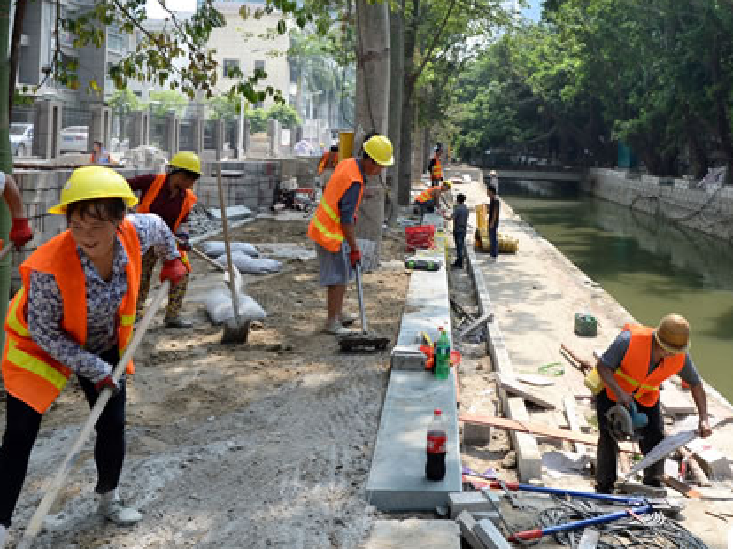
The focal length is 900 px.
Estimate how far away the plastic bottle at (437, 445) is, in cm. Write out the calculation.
Endpoints: (437, 409), (435, 482)
True span ≈ 35.4 cm
Span in the image = √((437 − 435)² + (482 − 409)²) = 73 px
Depth = focal length × true span / span in the image = 900 × 35.4 / 73 = 436.4 cm
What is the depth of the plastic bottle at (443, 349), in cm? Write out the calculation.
Endpoints: (443, 327), (439, 378)
True span ≈ 35.4 cm
Span in the image = √((443 − 439)² + (378 − 327)²) = 51 px
Depth = focal length × true span / span in the image = 900 × 35.4 / 51 = 624.7 cm
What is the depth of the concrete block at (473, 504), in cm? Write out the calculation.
Endpoints: (447, 504), (498, 503)
True span ≈ 24.2 cm
Span in the image = √((498 − 447)² + (504 − 503)²) = 51 px
Depth = focal length × true span / span in the image = 900 × 24.2 / 51 = 427.1 cm
